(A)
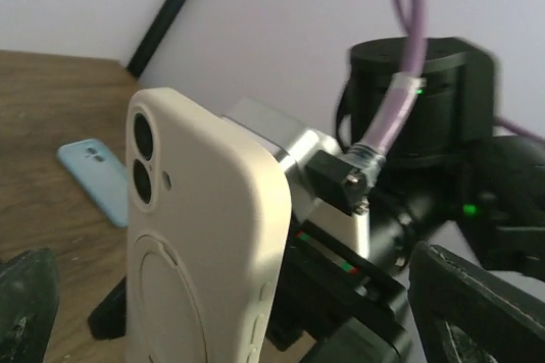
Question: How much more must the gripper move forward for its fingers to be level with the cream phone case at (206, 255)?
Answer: 2.0 cm

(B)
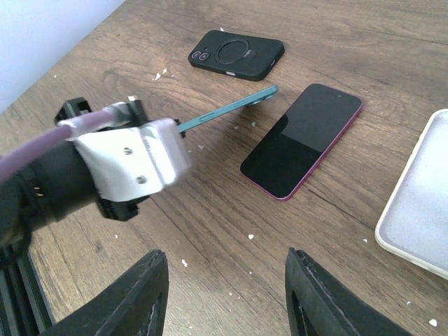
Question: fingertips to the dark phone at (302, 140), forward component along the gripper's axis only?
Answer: 21.7 cm

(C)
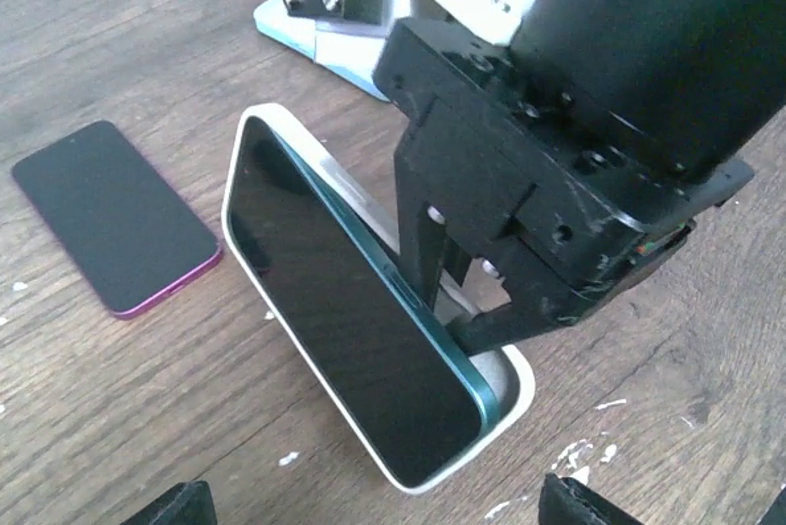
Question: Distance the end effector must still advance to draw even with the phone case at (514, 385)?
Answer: 6.8 cm

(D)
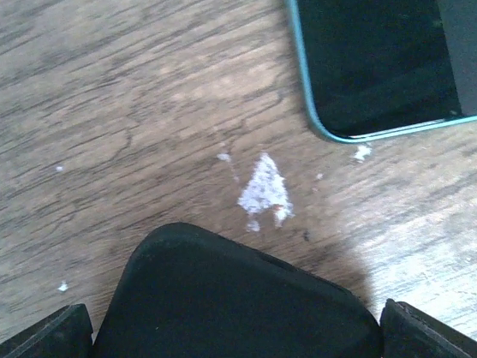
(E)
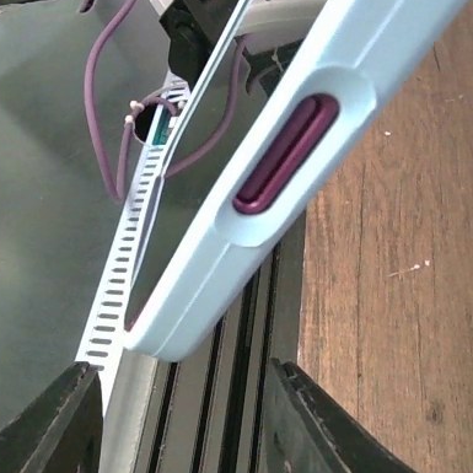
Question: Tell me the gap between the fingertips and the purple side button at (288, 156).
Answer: 5.7 cm

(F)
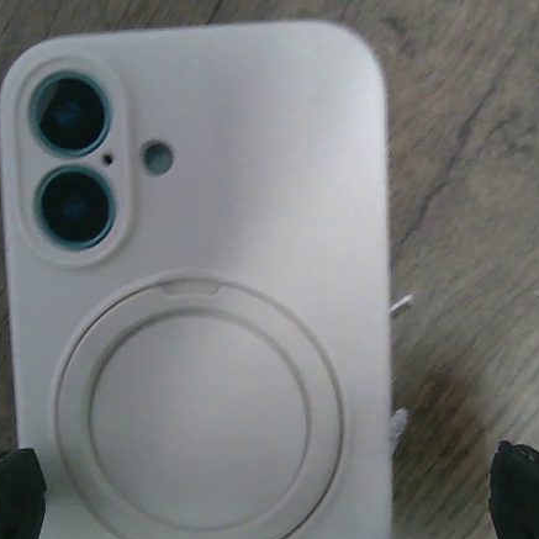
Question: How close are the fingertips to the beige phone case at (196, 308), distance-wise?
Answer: 3.6 cm

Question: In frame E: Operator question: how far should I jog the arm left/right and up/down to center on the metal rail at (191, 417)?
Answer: Right by 0.7 cm and down by 19.8 cm

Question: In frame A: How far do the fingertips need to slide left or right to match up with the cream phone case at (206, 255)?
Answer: Left by 0.8 cm

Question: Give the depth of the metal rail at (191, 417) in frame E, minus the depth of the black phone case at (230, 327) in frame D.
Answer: 25.1 cm

